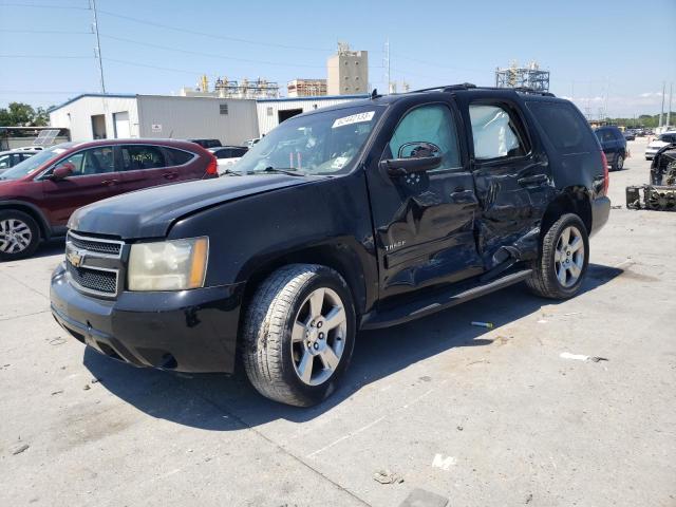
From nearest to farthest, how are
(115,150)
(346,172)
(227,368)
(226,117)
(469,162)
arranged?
1. (227,368)
2. (346,172)
3. (469,162)
4. (115,150)
5. (226,117)

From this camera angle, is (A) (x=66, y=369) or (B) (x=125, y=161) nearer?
(A) (x=66, y=369)

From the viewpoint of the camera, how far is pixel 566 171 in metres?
5.18

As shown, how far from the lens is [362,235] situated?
349 centimetres

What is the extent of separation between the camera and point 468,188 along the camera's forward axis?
4223 millimetres

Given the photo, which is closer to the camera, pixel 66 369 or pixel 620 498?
pixel 620 498

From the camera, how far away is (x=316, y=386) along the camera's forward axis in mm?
3213

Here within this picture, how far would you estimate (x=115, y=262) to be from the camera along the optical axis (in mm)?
2982

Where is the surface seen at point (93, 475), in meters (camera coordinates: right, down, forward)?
(-1.20, 1.09, 2.67)

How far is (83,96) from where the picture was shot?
1610 inches

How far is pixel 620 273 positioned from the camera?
6.40 meters

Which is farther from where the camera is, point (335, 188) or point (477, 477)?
point (335, 188)

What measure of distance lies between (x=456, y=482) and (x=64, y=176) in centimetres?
784

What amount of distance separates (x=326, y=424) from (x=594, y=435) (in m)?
1.44

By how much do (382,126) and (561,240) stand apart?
2.37 metres

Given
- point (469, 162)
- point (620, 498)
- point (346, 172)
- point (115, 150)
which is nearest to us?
point (620, 498)

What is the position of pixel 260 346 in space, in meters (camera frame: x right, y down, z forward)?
(-0.42, 0.51, 2.98)

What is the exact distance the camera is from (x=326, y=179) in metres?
3.46

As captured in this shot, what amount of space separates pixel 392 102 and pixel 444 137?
55 centimetres

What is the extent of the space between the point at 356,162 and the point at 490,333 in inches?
75.2

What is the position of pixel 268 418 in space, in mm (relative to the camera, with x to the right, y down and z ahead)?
(-406, 969, 3193)

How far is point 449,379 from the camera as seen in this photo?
3619mm

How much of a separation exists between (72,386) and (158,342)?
1.34 meters
